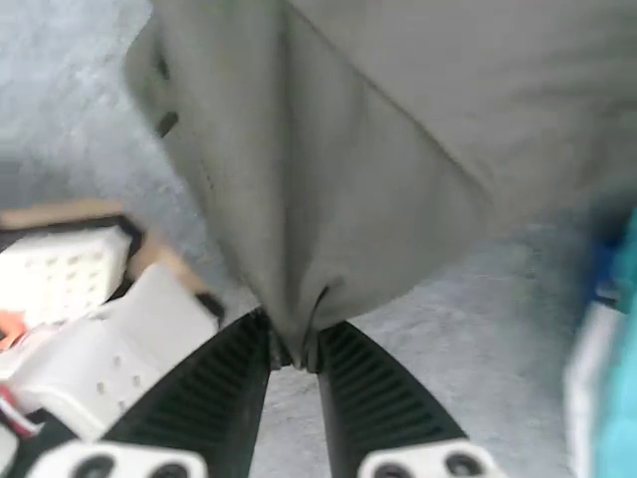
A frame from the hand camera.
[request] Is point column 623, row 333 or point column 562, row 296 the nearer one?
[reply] point column 623, row 333
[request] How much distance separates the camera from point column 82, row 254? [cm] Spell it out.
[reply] nineteen centimetres
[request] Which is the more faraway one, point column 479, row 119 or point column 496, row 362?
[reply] point column 496, row 362
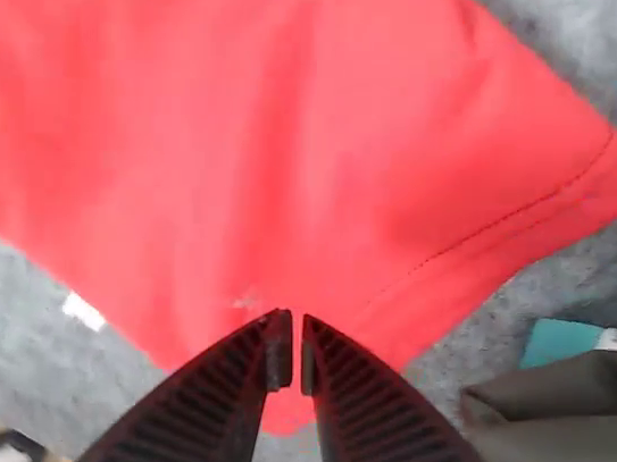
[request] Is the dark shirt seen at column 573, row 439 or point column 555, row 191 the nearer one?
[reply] the dark shirt seen at column 573, row 439
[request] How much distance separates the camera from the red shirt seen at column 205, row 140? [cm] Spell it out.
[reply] sixteen centimetres
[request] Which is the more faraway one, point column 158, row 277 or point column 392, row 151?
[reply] point column 158, row 277
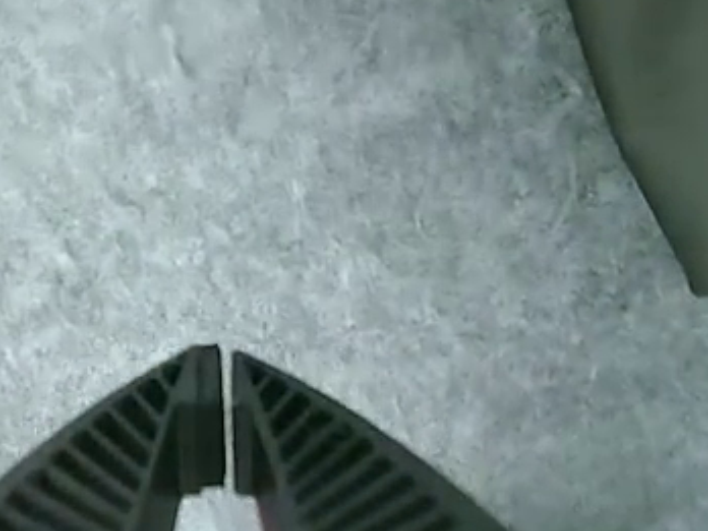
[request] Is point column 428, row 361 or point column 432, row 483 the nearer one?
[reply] point column 432, row 483
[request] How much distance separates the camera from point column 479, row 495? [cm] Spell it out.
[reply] twenty-seven centimetres
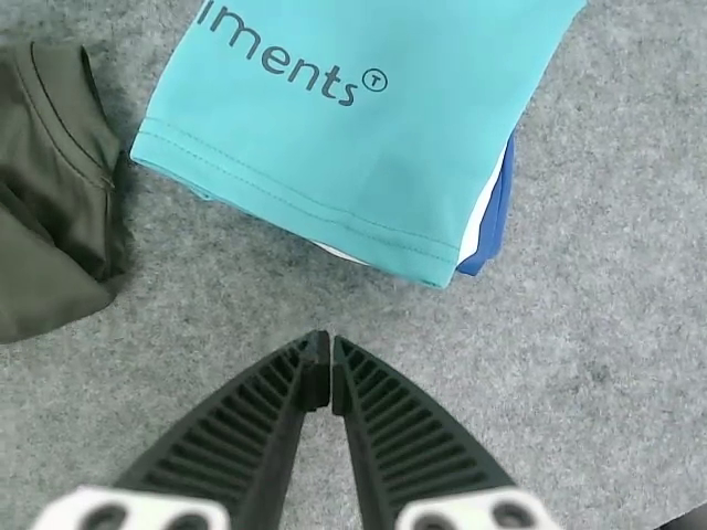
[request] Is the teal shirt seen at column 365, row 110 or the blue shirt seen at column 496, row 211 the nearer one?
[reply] the teal shirt
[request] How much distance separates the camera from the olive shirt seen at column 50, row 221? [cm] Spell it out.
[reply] twenty-two centimetres
